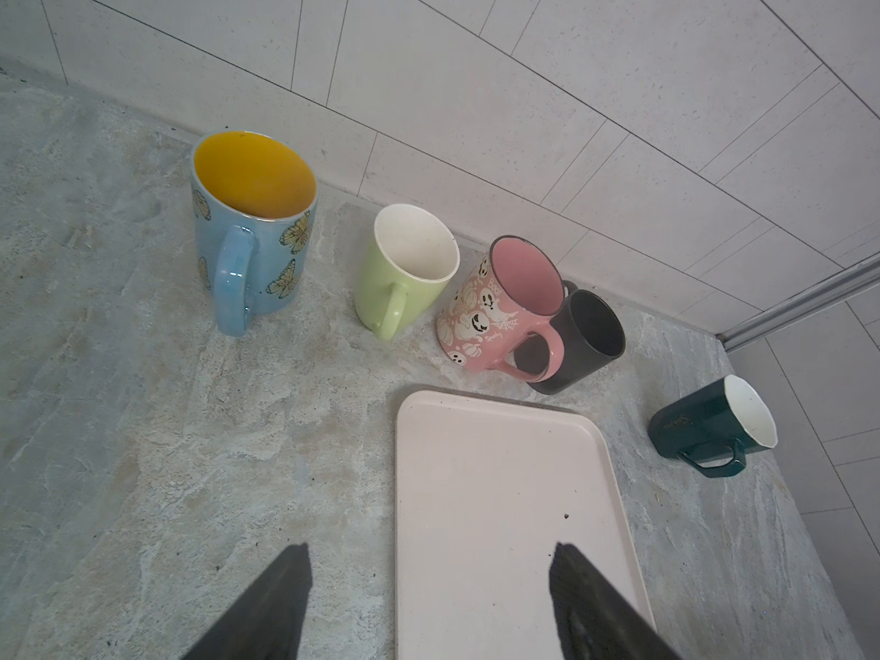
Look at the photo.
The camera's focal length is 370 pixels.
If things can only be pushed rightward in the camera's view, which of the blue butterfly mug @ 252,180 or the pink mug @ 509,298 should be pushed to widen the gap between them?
The pink mug
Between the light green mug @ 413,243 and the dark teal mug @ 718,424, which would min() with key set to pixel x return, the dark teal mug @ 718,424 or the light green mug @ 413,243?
The light green mug
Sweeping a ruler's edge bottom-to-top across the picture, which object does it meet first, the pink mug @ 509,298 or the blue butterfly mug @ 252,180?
The pink mug
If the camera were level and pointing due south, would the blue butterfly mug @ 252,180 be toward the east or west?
East
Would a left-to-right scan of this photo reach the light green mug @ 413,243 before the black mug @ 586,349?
Yes
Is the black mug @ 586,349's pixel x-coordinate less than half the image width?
No
